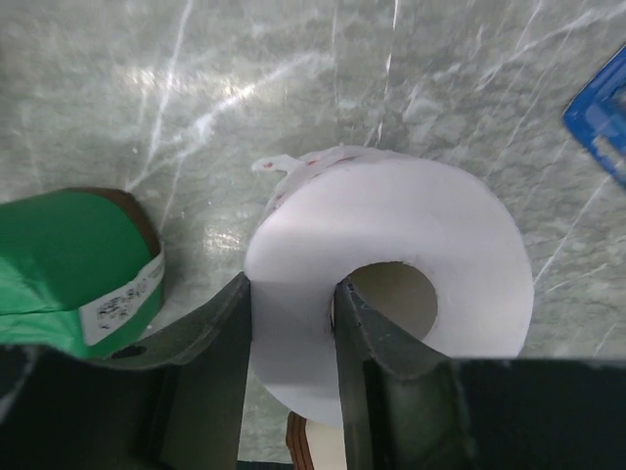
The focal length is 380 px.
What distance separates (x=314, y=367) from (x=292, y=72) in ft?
0.579

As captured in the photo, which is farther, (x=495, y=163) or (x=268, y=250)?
(x=495, y=163)

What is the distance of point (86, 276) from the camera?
0.570 ft

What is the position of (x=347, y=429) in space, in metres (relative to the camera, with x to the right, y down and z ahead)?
(0.009, 0.049, 0.098)

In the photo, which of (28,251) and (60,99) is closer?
(28,251)

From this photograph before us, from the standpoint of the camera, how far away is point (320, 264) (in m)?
0.131

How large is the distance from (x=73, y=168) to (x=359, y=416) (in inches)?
9.92

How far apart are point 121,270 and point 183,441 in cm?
15.0

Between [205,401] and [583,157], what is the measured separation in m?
0.282

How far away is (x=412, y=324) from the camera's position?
5.68 inches

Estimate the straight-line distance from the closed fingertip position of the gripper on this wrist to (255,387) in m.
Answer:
0.179

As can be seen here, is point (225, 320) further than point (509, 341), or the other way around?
point (509, 341)

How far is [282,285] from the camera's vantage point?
13.3 cm

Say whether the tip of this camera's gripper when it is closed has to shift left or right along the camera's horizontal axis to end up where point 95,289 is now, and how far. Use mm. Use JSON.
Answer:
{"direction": "left", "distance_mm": 93}

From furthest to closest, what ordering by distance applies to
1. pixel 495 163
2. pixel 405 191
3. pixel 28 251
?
pixel 495 163, pixel 28 251, pixel 405 191

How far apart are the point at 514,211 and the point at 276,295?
0.661ft

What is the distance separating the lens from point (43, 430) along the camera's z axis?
3.7 cm

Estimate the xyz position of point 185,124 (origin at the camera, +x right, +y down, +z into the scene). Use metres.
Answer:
(-0.080, -0.071, 0.242)

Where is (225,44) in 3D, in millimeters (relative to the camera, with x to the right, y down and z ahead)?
(-52, -116, 230)

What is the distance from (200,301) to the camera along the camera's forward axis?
10.80 inches

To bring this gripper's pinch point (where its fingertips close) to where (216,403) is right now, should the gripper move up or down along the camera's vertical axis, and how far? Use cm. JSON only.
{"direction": "down", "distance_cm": 2.0}

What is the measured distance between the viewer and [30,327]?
0.157 metres

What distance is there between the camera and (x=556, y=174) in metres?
0.256

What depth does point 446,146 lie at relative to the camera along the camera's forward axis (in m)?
0.249

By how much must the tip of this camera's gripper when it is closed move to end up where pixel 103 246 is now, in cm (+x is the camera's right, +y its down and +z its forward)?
(-10.2, -1.3, 4.7)

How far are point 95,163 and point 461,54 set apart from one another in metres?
0.242

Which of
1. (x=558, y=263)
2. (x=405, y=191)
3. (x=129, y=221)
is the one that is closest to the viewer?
(x=405, y=191)
